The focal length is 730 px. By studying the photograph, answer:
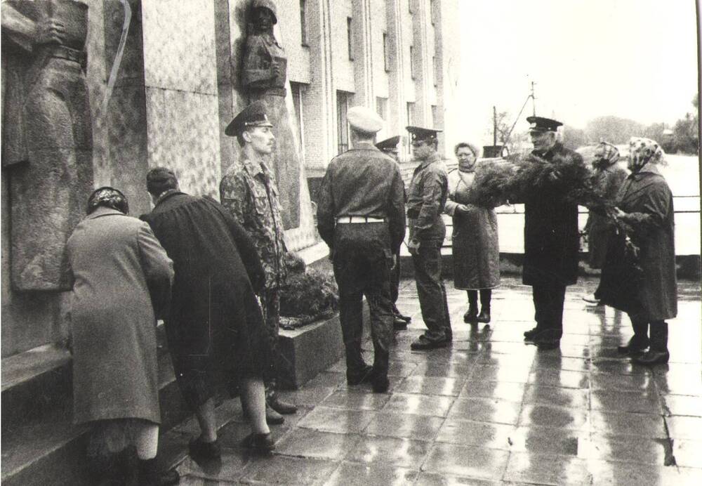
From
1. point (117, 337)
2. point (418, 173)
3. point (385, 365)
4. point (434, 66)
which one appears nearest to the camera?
point (117, 337)

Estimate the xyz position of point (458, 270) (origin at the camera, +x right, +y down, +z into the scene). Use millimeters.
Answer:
(1110, 286, 7555)

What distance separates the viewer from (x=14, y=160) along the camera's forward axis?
12.9 feet

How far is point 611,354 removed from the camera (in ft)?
20.6

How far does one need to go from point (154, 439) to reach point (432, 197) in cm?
353

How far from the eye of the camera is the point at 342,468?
398cm

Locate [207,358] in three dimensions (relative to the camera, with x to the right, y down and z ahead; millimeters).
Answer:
(-781, 628, 3988)

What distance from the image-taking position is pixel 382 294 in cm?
541

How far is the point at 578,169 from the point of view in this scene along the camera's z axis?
6.13 meters

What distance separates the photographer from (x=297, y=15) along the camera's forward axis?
10609 mm

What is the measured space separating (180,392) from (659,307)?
3688 millimetres

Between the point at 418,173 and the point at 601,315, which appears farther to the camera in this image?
the point at 601,315

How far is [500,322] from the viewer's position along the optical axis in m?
7.66

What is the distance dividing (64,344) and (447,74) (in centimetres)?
611

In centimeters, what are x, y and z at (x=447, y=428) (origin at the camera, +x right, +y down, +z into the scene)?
(60, 115, 454)

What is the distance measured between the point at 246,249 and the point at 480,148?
161 inches

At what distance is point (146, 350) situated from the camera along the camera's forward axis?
11.7 feet

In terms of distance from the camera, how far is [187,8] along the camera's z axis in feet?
19.6

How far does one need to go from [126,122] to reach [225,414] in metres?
2.18

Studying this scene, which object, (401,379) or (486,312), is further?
(486,312)

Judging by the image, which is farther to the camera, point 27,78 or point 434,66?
point 434,66

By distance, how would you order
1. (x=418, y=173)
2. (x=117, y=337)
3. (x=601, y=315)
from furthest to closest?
1. (x=601, y=315)
2. (x=418, y=173)
3. (x=117, y=337)

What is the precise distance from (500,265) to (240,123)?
22.2 ft
